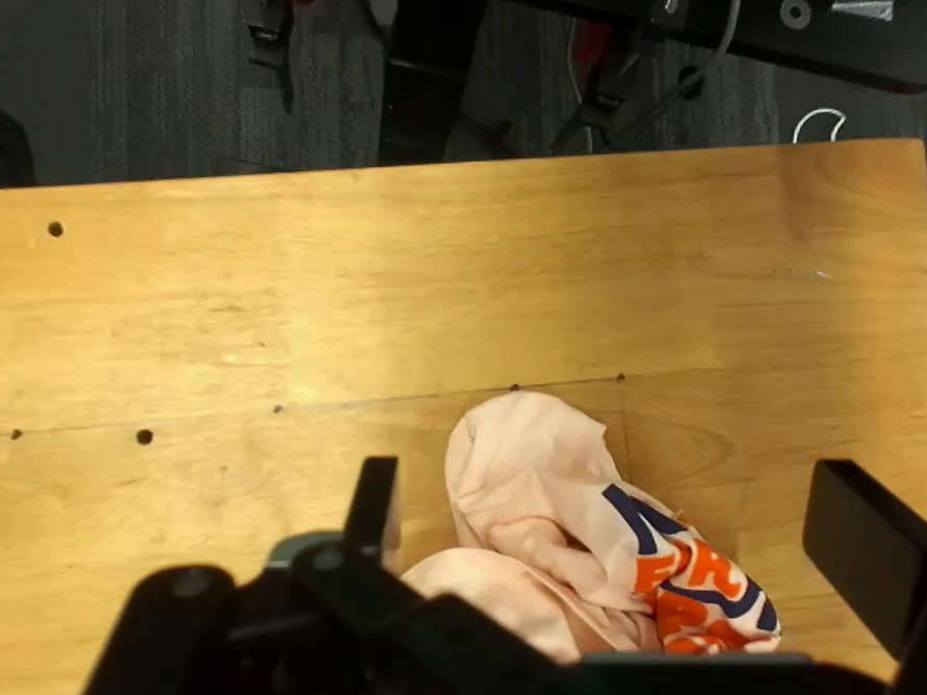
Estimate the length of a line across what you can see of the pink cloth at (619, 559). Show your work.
True span ≈ 20.1 cm
Opposite edges: (445, 473), (778, 639)
Apparent span = √((778 − 445)² + (639 − 473)²) = 372 px
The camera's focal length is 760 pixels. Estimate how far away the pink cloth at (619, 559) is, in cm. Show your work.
Distance from the camera = focal length × true span / apparent span = 760 × 20.1 / 372 = 41.1 cm
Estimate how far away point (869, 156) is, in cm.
51.4
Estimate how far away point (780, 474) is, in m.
0.493
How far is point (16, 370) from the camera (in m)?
0.442
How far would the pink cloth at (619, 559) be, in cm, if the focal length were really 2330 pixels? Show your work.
Distance from the camera = focal length × true span / apparent span = 2330 × 20.1 / 372 = 125.9 cm
